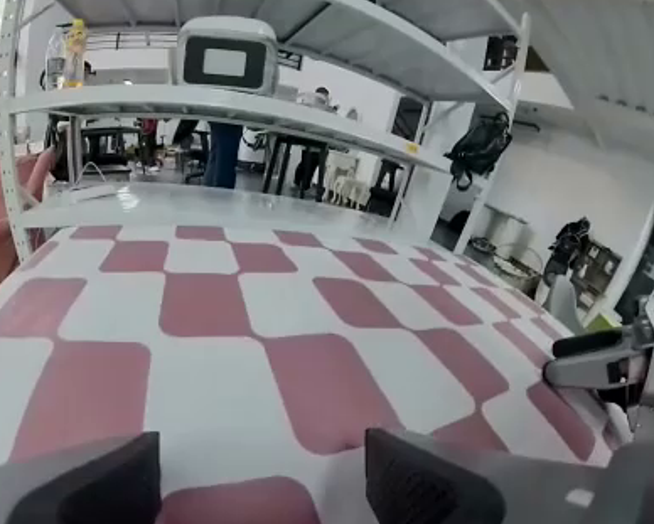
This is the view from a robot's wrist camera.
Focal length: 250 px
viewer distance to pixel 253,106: 70cm.
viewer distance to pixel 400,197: 186cm.
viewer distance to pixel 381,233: 134cm.
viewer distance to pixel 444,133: 162cm.
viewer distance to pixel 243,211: 98cm.
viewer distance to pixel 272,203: 125cm.
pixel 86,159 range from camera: 129cm.
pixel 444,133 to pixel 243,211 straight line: 142cm.
